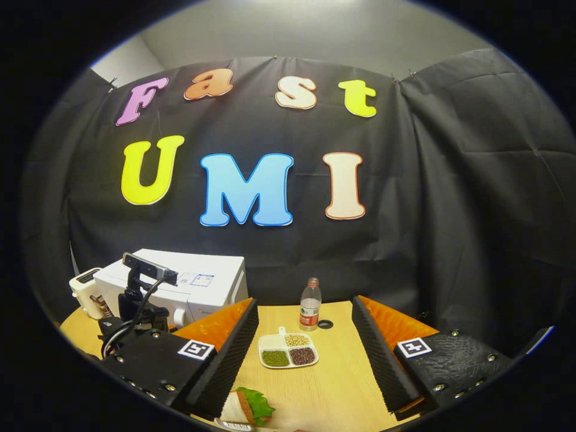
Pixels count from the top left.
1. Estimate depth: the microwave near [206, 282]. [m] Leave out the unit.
0.397
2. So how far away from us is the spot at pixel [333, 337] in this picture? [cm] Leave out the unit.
44.4
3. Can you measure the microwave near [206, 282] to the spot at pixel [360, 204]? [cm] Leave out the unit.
61.4
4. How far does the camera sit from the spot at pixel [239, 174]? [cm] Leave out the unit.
66.6
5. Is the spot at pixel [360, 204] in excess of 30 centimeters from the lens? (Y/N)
Y
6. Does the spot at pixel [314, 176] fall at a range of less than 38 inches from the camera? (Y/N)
Y
